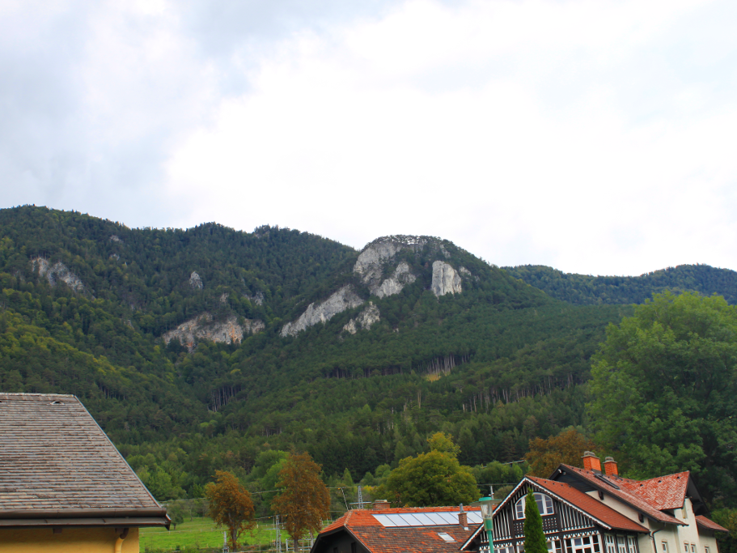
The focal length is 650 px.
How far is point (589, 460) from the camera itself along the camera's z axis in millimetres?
38603

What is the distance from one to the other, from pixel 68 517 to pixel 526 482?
25.8m

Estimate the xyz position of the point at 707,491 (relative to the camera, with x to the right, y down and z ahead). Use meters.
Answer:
(23.05, 14.64, 44.68)

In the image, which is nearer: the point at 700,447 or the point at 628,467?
the point at 700,447

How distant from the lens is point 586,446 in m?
67.7

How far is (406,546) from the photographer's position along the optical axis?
3276 centimetres

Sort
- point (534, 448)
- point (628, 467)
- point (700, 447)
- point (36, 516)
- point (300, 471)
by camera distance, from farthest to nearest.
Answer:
point (534, 448)
point (300, 471)
point (628, 467)
point (700, 447)
point (36, 516)

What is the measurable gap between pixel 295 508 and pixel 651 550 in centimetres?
3459

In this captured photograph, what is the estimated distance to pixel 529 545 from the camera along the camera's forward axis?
77.5 ft

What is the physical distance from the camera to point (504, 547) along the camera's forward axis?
33782 mm

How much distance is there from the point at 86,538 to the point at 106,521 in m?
0.47

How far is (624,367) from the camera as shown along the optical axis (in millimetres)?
48800

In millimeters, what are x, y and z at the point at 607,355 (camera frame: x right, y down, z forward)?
(19997, 6548, 54722)

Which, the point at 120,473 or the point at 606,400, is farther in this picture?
the point at 606,400

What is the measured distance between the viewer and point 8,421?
42.3ft

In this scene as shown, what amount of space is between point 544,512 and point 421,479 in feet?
121

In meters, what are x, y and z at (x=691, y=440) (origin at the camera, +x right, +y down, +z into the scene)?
(21.61, 10.94, 43.97)

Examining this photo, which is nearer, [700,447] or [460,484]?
[700,447]

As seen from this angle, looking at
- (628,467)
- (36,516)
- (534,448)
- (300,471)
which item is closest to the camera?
(36,516)

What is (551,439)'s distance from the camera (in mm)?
73046

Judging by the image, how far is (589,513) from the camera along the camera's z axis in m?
30.8

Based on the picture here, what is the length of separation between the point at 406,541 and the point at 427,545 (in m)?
1.19

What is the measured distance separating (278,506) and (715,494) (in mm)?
36230
